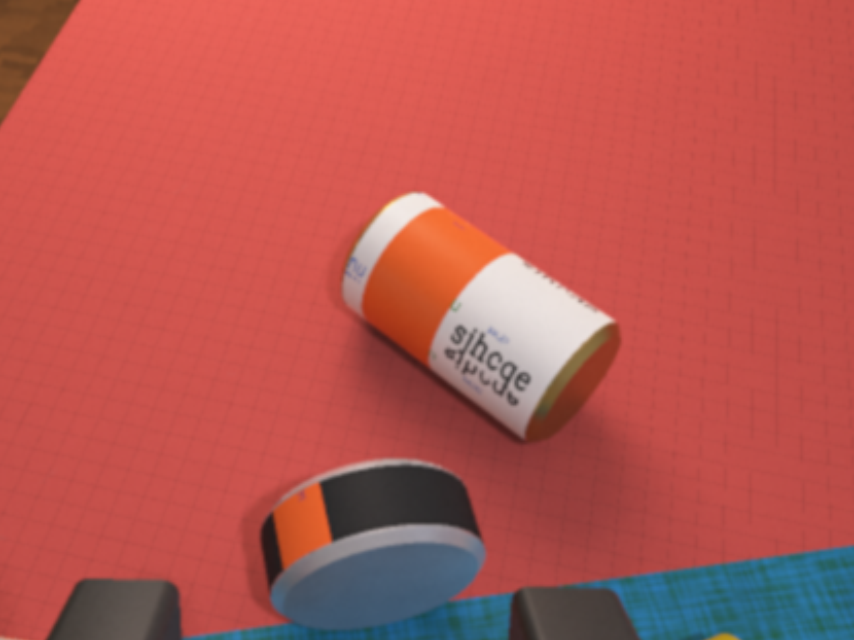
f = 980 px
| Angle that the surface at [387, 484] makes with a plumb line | 83° |
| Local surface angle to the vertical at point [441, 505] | 56° |
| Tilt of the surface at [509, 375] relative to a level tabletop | 59° |
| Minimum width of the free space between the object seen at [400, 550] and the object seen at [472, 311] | 53 millimetres |
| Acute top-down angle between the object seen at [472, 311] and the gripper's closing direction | 43° |
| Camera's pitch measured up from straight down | 39° |
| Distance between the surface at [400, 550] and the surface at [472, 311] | 129 millimetres |
